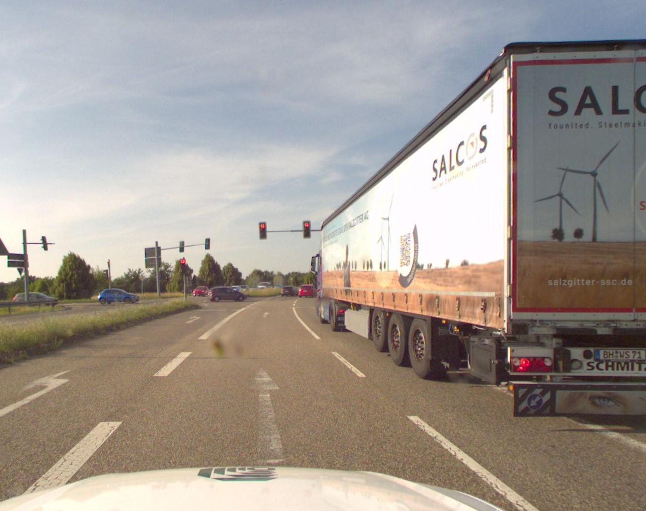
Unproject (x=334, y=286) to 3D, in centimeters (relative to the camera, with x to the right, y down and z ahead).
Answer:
(31, 100, 1560)

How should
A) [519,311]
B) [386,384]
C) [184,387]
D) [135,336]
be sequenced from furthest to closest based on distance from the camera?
[135,336]
[386,384]
[184,387]
[519,311]

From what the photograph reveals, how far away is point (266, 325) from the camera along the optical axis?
1874cm

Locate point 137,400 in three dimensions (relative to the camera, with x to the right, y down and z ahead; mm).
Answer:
(-2490, 1930, 5948)

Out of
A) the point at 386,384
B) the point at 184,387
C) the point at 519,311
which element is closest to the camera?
the point at 519,311

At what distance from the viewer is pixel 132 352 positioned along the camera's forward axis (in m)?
10.5

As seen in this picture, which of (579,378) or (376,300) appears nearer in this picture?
(579,378)

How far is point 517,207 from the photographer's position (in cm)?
537

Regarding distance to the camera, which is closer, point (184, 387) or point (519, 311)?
point (519, 311)

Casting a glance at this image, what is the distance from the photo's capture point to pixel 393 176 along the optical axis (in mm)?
9582

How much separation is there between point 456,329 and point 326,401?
7.33ft

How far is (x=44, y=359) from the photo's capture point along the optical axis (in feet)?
30.5

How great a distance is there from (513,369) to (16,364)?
8.84 metres

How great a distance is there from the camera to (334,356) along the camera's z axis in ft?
34.0

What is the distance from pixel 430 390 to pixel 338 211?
887 cm

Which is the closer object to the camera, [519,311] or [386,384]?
[519,311]

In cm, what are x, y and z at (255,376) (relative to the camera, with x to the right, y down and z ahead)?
(-115, 203, 784)

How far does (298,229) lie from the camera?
40.1 m

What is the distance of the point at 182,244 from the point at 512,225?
57.3 m

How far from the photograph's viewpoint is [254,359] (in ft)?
32.2

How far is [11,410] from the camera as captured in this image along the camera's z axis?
17.2ft

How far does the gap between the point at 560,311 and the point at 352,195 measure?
27.5 ft

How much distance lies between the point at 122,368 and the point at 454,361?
19.4ft
